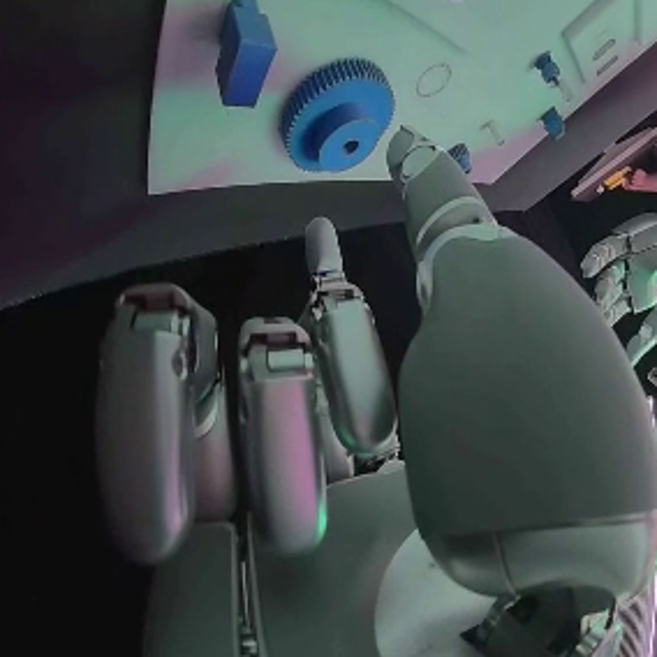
Question: gear visible? Write 1 for yes and 0 for no.
Answer: 1

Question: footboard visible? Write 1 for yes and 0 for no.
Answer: 0

Question: How far does the surface at x=239, y=200 lie from the point of view of this shot? Use cm. Reply in plain English.
Answer: The camera sees the surface at x=239, y=200 at a depth of 20.0 cm.

